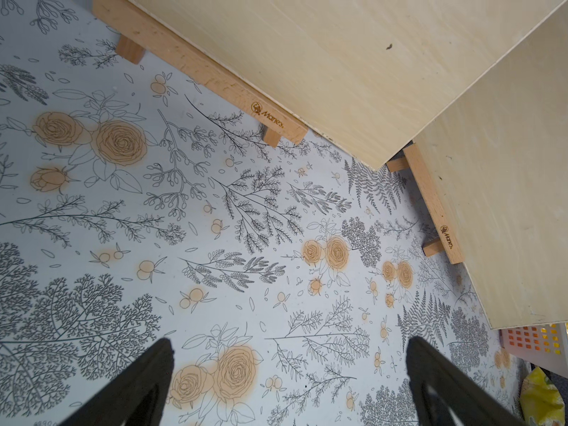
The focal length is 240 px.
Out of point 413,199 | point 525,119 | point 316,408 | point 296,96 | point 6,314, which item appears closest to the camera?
point 6,314

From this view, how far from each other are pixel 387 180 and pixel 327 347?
0.879 ft

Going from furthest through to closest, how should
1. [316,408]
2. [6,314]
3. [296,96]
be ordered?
1. [316,408]
2. [296,96]
3. [6,314]

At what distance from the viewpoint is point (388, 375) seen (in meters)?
0.323

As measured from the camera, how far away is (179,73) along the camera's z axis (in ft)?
0.820

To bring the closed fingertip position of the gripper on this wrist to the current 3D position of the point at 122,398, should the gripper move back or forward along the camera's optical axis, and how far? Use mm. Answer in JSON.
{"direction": "back", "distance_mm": 22}

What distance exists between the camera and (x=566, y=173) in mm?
299

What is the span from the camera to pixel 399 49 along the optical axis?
21.0 centimetres

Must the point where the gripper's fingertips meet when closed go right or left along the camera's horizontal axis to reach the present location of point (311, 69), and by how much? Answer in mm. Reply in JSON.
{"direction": "right", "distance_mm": 24}

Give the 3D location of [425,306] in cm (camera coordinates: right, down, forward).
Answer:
(23.5, 14.6, 39.5)

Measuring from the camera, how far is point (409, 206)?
0.427m

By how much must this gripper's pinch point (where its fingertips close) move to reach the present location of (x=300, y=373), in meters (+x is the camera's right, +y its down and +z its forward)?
(0.016, 0.111, 0.162)

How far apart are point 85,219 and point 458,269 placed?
589 mm

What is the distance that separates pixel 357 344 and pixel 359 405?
6.3 cm

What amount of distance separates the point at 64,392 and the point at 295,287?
0.655 ft

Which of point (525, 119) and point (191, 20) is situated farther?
point (525, 119)

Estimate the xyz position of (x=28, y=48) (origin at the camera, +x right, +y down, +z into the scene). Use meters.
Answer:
(-0.200, -0.121, 0.190)

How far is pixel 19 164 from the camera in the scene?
0.176m

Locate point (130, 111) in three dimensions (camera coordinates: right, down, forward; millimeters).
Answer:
(-140, -87, 220)

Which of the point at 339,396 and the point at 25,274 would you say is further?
the point at 339,396

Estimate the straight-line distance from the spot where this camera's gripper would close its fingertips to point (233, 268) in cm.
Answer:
15.6

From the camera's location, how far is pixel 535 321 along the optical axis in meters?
0.349

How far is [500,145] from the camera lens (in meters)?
0.323

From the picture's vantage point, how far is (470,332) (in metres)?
0.453

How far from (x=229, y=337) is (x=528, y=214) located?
41.8 cm

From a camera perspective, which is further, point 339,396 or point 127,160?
point 339,396

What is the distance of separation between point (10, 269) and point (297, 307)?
0.775ft
